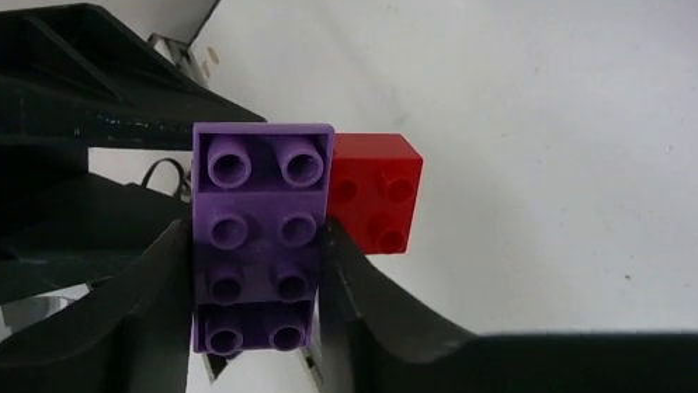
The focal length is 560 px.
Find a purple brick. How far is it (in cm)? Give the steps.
Pixel: (259, 174)
Opposite edges: (194, 239), (313, 239)
Size in the image = 313 - 194 = 119 px
True size ~ 2.8 cm
Distance = focal length * true size / size in the image = 560 * 2.8 / 119 = 13.2 cm
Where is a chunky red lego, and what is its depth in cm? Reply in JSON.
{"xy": [375, 176], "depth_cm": 14.3}
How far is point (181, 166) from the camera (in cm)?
63.9
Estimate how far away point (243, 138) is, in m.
0.127
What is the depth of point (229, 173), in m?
0.127
